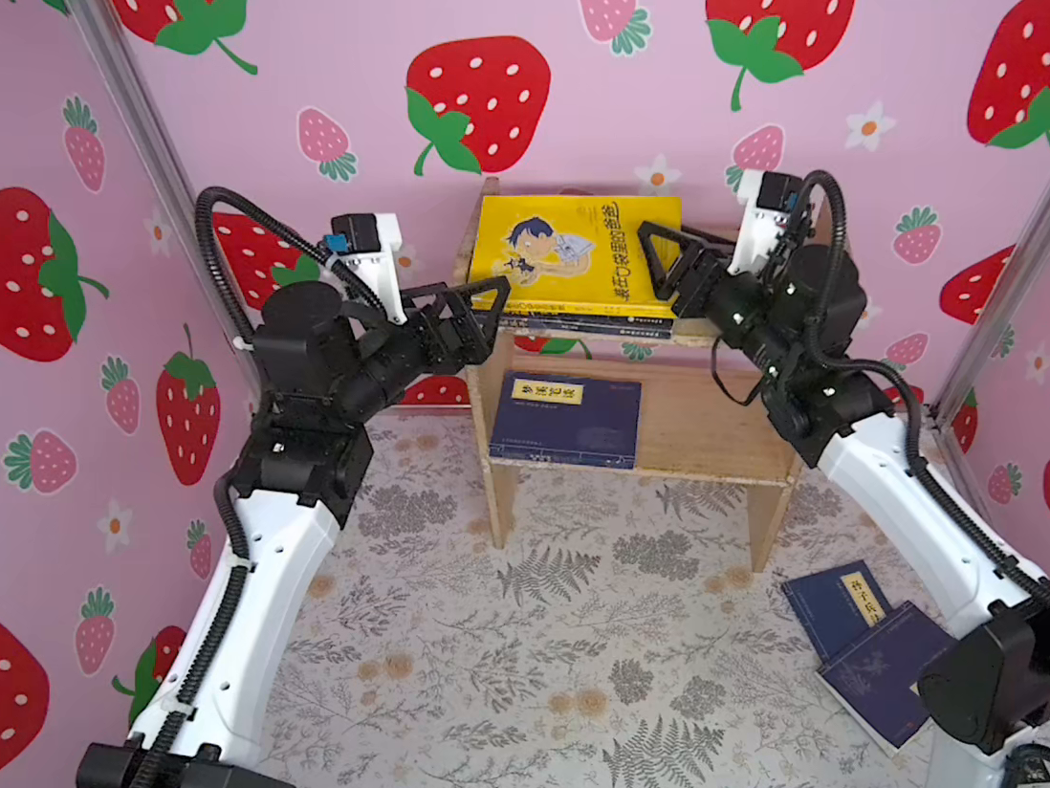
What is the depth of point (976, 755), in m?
0.540
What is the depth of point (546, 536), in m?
1.075
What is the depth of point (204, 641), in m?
0.442
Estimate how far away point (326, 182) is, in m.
0.958
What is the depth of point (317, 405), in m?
0.526
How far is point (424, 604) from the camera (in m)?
1.001
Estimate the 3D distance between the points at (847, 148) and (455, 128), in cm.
51.9
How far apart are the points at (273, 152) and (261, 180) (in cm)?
4.5
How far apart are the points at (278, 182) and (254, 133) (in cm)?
6.8
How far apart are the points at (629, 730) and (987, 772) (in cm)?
42.4
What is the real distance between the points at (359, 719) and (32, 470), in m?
0.459
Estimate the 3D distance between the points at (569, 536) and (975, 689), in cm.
65.1
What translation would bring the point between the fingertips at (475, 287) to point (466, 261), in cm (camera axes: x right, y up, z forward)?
-1.5, 3.6, 3.6
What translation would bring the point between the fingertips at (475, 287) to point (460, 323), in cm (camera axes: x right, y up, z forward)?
-0.1, -5.4, -8.5
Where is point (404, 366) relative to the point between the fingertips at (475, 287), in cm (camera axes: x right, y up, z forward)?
-5.0, -8.9, -7.9
